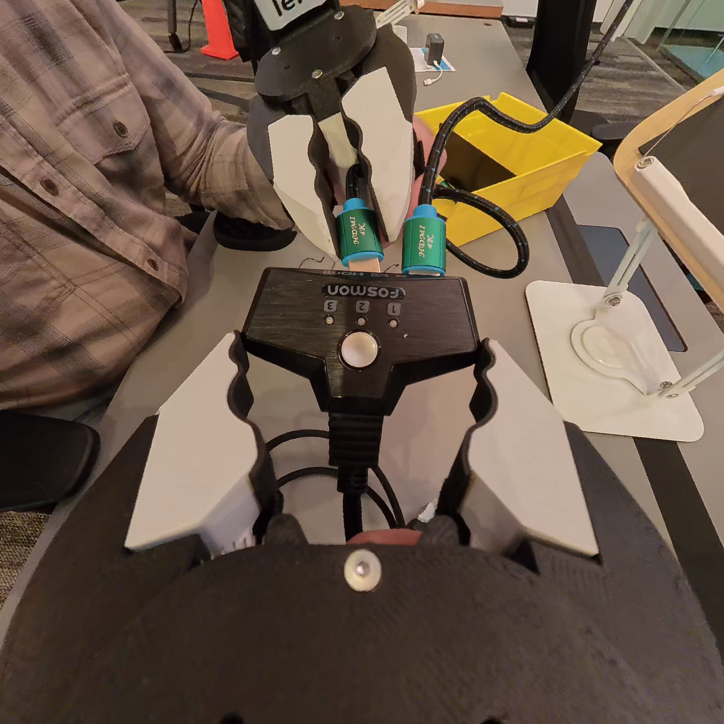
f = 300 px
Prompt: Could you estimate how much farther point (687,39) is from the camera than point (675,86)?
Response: Roughly 54.1cm farther from the camera.

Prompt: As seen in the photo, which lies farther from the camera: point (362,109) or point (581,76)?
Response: The farther one is point (581,76).

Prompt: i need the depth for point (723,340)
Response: Maybe 41.0cm.

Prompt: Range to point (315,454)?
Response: The depth is 31.2cm.

